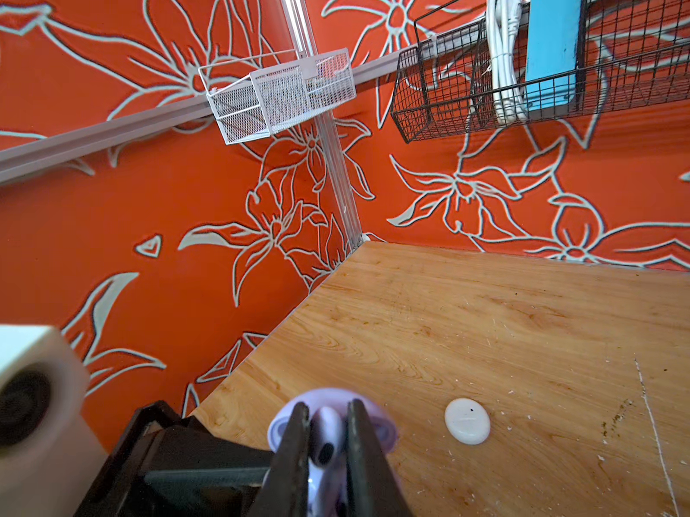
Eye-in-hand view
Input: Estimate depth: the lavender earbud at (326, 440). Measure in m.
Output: 0.096
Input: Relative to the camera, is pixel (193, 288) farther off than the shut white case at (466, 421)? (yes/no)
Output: yes
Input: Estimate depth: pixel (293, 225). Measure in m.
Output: 0.713
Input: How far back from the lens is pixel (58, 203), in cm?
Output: 37.7
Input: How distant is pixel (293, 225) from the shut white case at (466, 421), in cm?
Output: 51.8
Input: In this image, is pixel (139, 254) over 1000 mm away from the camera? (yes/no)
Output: no
